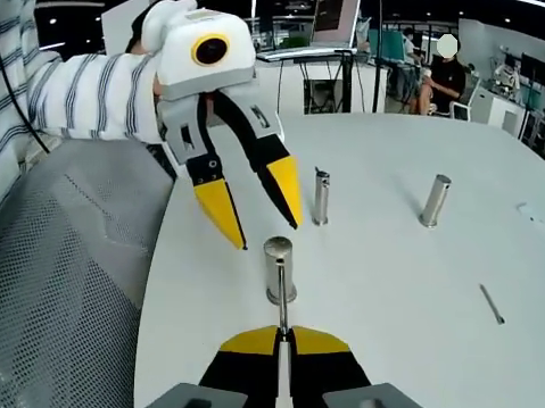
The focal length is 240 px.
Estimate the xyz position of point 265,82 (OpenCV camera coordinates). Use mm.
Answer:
(-56, -1021, 1836)

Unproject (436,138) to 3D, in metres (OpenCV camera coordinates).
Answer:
(0.394, -0.167, 0.471)

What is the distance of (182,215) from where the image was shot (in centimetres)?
29.9

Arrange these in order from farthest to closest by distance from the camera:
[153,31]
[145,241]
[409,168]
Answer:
[409,168], [145,241], [153,31]

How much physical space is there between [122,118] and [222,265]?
0.642ft

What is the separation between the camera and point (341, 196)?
306 millimetres

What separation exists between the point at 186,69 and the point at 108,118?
145 mm

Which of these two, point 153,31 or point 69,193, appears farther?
point 69,193

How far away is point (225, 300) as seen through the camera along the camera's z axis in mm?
198

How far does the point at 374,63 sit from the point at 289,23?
3616 mm

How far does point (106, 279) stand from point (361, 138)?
1.603 feet

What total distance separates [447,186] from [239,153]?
1.105ft

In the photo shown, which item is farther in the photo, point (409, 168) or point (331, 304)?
point (409, 168)

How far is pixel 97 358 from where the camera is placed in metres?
0.143

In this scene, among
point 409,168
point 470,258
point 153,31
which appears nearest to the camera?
point 153,31

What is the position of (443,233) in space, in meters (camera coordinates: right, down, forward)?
(0.206, 0.032, 0.237)

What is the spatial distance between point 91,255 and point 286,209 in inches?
8.49

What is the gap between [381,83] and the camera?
1.762m

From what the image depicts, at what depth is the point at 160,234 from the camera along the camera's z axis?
0.272 m

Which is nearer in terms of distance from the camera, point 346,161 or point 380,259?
point 380,259

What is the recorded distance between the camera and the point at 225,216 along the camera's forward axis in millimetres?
146

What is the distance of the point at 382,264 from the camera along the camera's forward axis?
214 millimetres

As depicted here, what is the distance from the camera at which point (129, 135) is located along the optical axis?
23.4 centimetres
